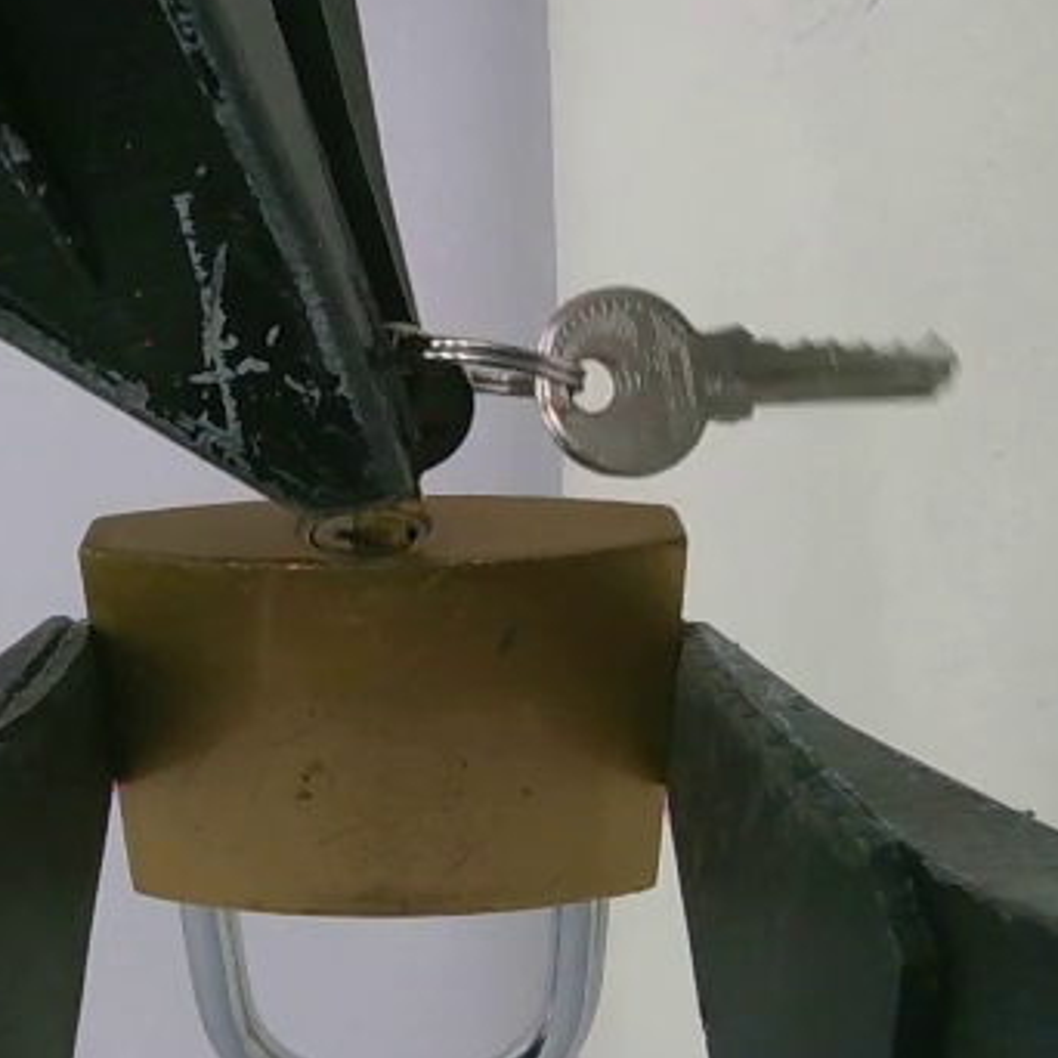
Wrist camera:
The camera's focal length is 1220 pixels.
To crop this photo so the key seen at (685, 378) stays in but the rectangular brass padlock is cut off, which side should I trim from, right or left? left
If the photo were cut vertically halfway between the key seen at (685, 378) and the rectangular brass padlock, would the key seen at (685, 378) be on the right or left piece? right
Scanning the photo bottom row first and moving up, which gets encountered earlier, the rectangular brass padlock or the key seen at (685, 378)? the rectangular brass padlock
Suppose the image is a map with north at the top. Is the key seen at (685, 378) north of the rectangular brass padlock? yes
